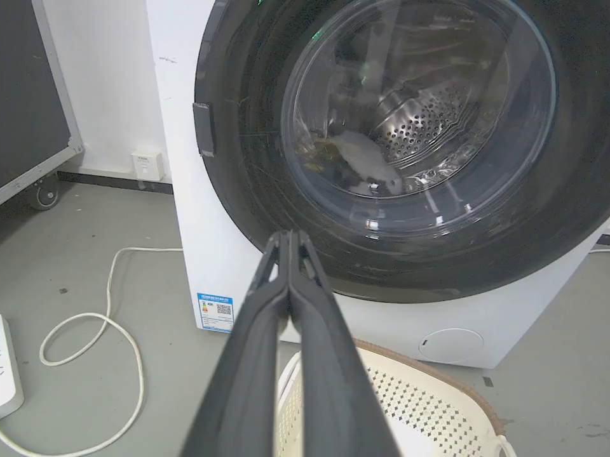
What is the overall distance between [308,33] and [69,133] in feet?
3.37

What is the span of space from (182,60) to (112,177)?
95.7 cm

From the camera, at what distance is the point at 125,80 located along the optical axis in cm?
89.6

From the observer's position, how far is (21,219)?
93.9 cm

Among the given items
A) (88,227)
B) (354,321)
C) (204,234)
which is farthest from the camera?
(88,227)

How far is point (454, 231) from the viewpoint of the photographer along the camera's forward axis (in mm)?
416

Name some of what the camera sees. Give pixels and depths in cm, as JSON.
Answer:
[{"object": "door", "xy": [429, 127], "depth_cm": 40.0}]

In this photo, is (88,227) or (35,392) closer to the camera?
(35,392)

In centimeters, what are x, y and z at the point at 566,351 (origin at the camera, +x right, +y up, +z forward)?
(58.8, -27.9, 70.5)

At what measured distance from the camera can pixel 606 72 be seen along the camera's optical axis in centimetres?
28.6

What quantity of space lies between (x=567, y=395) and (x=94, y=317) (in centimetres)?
100.5

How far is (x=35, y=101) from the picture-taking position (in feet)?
2.69

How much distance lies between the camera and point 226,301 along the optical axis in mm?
578

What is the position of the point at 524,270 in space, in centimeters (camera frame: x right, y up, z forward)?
(28.2, -5.4, 40.6)

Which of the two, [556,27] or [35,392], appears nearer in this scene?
[556,27]

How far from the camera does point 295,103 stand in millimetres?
375

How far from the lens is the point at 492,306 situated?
520 millimetres

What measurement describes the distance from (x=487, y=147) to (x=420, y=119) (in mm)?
100
